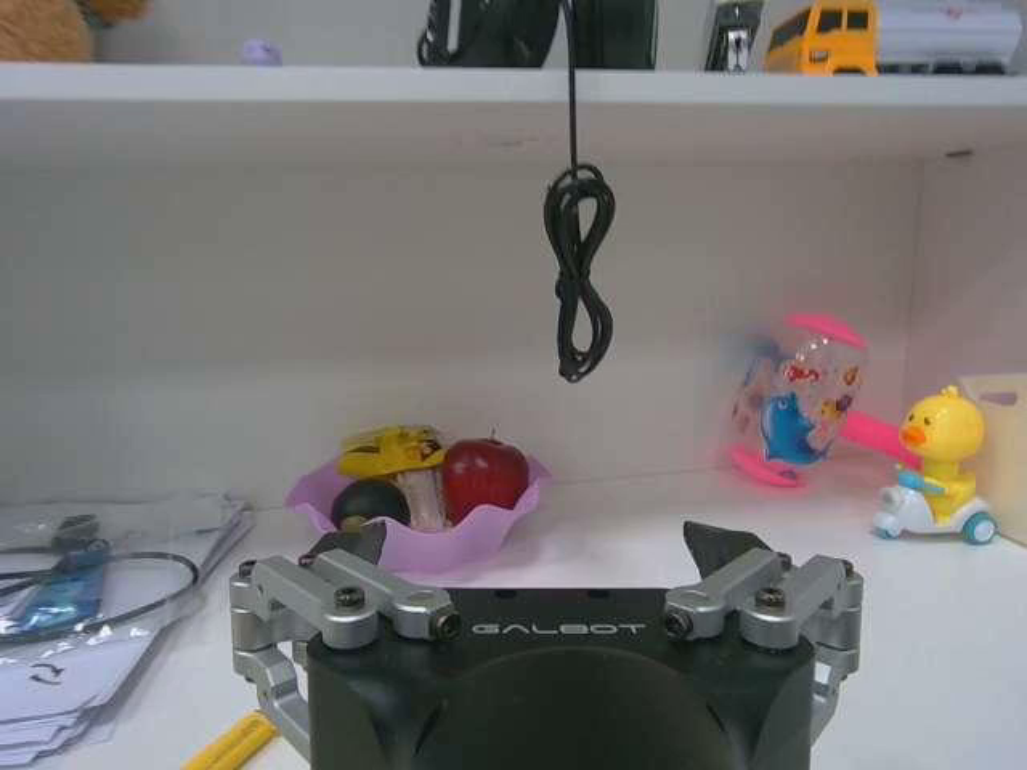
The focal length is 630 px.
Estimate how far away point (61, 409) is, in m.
0.598
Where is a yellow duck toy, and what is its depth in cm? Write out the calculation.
Location: (942, 432)
Edge pixels: (929, 398), (970, 497)
Apparent size = sqrt((970 - 929)^2 + (497 - 398)^2) = 107 px
Physical size: about 8.7 cm
Distance from the camera = focal length * physical size / apparent size = 630 * 8.7 / 107 = 51.2 cm
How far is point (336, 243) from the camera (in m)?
0.602
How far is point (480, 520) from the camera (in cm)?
46.4
